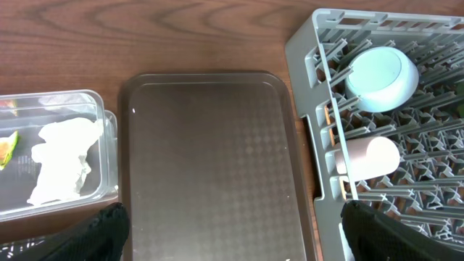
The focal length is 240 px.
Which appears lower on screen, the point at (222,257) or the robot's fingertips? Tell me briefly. The point at (222,257) is lower in the picture.
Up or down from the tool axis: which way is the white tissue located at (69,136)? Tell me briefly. The gripper should go down.
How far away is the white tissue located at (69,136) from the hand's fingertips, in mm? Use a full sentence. The white tissue located at (69,136) sits 327 mm from the gripper's fingertips.
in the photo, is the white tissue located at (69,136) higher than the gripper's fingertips Yes.
